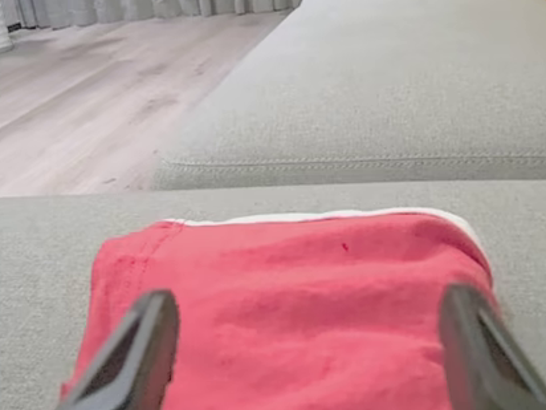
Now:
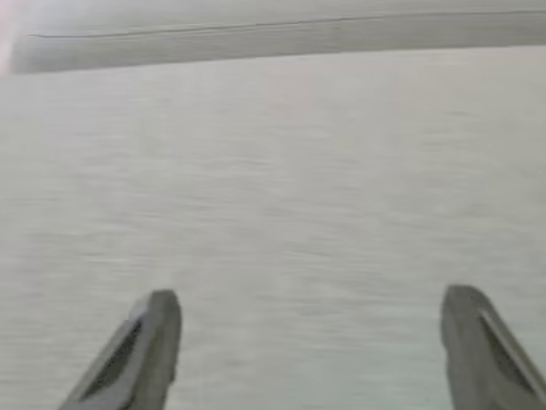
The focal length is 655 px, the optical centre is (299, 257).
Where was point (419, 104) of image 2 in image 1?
[503, 212]
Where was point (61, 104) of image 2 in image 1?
[240, 206]
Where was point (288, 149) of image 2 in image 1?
hidden
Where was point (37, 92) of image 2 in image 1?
[217, 199]
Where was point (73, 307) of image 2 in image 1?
hidden
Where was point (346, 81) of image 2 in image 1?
[447, 197]
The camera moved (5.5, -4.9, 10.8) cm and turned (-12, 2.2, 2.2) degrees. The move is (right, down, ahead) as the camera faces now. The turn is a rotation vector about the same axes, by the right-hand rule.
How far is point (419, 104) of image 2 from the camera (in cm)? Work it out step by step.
Match in image 1: (503, 212)
Lens distortion: small
With the camera's turn undone = (503, 212) rotated by (12, -2.2, -2.2) degrees = (478, 64)
Parallax in x = 478 − 419 = 59 px
Pixels from centre = 478 − 299 = 179 px
Depth = (focal length × move right − pixels from centre × move ahead) / parallax = (655 × 5.5 − 179 × 10.8) / 59 = (3602.5 − 1933.2) / 59 = 1669.3 / 59 = 28.3 cm
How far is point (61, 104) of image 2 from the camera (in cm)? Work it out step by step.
Match in image 1: (240, 206)
Lens distortion: small
With the camera's turn undone = (240, 206) rotated by (12, -2.2, -2.2) degrees = (207, 66)
Parallax in x = 207 − 61 = 146 px
Pixels from centre = 207 − 299 = -92 px
Depth = (focal length × move right − pixels from centre × move ahead) / parallax = (655 × 5.5 − (-92) × 10.8) / 146 = (3602.5 − (-993.6)) / 146 = 4596.1 / 146 = 31.5 cm
